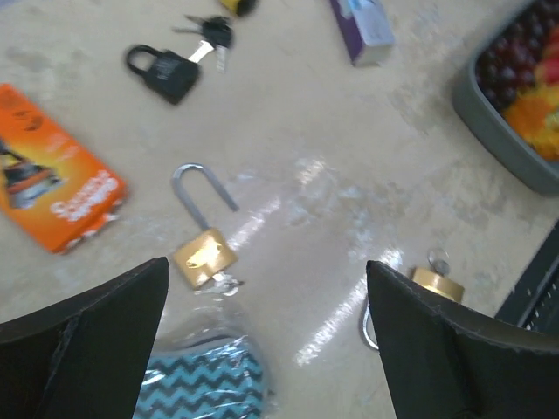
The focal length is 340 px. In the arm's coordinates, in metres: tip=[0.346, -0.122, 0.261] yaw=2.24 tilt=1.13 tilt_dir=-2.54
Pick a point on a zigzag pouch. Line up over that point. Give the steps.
Zigzag pouch: at (214, 379)
Going straight down, the gripper lands at: (245, 295)
Error right in the image ≈ -0.028 m
Error up in the image ≈ -0.075 m
Image right, in the arm's axes = (cos(yaw), sin(yaw)) = (cos(2.24), sin(2.24)) = (-0.620, 0.784)
Image up, in the arm's axes = (-sin(yaw), cos(yaw)) = (-0.784, -0.620)
Move = error right × image right + error up × image up = -0.028 × (-0.620, 0.784) + (-0.075) × (-0.784, -0.620) = (0.076, 0.025) m
Goal = tip + move = (0.346, -0.122) + (0.076, 0.025) = (0.422, -0.097) m
Length of the move = √(0.076² + 0.025²) = 0.080 m
Lined up before moving (within 0.02 m)? 0.080 ≥ 0.02, so no
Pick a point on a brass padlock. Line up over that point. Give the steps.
Brass padlock: at (203, 257)
Going straight down, the gripper lands at: (245, 295)
Error right in the image ≈ -0.047 m
Error up in the image ≈ 0.039 m
Image right, in the arm's axes = (cos(yaw), sin(yaw)) = (cos(2.24), sin(2.24)) = (-0.620, 0.784)
Image up, in the arm's axes = (-sin(yaw), cos(yaw)) = (-0.784, -0.620)
Move = error right × image right + error up × image up = -0.047 × (-0.620, 0.784) + 0.039 × (-0.784, -0.620) = (-0.001, -0.061) m
Goal = tip + move = (0.346, -0.122) + (-0.001, -0.061) = (0.345, -0.183) m
Length of the move = √((-0.001)² + (-0.061)²) = 0.061 m
Lined up before moving (within 0.02 m)? 0.061 ≥ 0.02, so no
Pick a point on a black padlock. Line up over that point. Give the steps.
Black padlock: at (171, 74)
Going straight down, the gripper lands at: (245, 295)
Error right in the image ≈ -0.096 m
Error up in the image ≈ 0.251 m
Image right, in the arm's axes = (cos(yaw), sin(yaw)) = (cos(2.24), sin(2.24)) = (-0.620, 0.784)
Image up, in the arm's axes = (-sin(yaw), cos(yaw)) = (-0.784, -0.620)
Move = error right × image right + error up × image up = -0.096 × (-0.620, 0.784) + 0.251 × (-0.784, -0.620) = (-0.137, -0.231) m
Goal = tip + move = (0.346, -0.122) + (-0.137, -0.231) = (0.209, -0.353) m
Length of the move = √((-0.137)² + (-0.231)²) = 0.269 m
Lined up before moving (within 0.02 m)? 0.269 ≥ 0.02, so no
